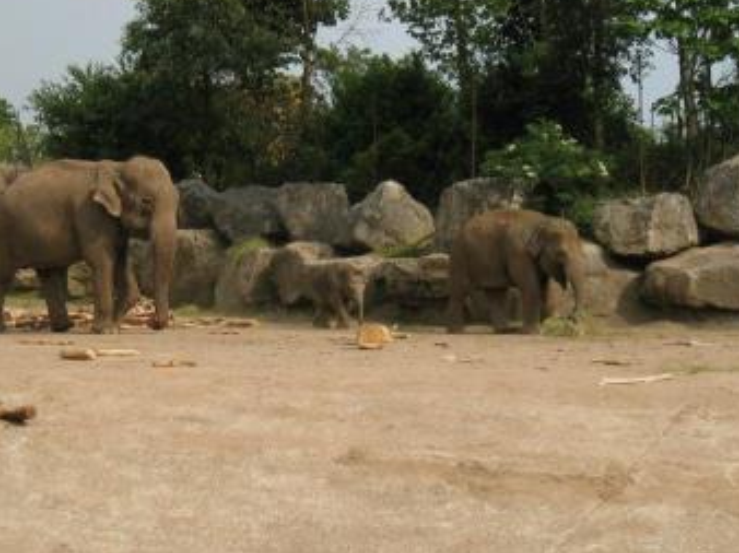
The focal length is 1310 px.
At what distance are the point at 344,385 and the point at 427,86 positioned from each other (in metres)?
12.6

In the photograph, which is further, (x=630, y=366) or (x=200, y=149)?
(x=200, y=149)

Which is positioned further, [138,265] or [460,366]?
[138,265]

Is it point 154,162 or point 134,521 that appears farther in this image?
point 154,162

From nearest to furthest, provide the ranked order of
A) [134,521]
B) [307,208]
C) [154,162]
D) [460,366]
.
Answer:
[134,521], [460,366], [154,162], [307,208]

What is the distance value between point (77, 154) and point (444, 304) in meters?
9.95

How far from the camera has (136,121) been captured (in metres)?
23.2

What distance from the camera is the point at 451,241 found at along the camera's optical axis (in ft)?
53.6

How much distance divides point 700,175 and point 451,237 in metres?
3.24

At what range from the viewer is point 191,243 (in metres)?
18.8

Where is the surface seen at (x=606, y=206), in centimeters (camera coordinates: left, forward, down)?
(-283, 1593, -84)

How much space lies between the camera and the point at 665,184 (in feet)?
58.8

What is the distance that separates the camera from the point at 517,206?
1674 cm

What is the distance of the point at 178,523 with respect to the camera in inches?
243

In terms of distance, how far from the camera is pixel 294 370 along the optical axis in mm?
9404

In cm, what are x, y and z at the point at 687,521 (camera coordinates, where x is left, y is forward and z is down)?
(-144, 604, 111)

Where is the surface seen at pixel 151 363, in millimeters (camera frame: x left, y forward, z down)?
(1605, 9565, 646)

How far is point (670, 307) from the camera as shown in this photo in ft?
50.0

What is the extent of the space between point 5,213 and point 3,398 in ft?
23.5

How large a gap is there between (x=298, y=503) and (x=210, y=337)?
7225 mm

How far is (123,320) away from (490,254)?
14.1 ft

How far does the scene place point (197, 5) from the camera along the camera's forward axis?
71.1 ft

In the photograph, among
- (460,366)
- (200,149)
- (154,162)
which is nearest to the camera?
(460,366)
